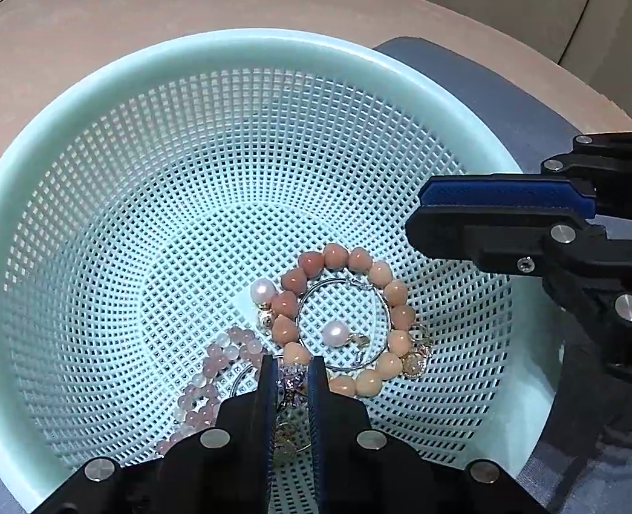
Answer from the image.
**Question:** How far from the camera would you say point (120, 351) is?
**Answer:** 5.6 inches.

**Question:** What is the range offset of point (29, 108) behind point (565, 213)?
**Answer:** 6.1 inches more distance.

**Question:** Let me know whether point (101, 156) is farther from the camera than 2 inches.
**Answer:** Yes

**Question:** Report the depth value at point (312, 81).
**Answer:** About 6.2 inches.

**Question:** Range to point (310, 103)?
**Answer:** It's 6.5 inches away.

**Question:** distance from camera to point (310, 257)?
**Answer:** Estimated at 6.7 inches.

**Question:** Measure the straight-line distance from point (101, 156) to point (565, 213).
**Answer:** The distance is about 6.6 inches.

**Question:** Taking depth into account, what's the distance between point (120, 351) and point (310, 257)?
**Answer:** Around 3.7 inches, point to point.

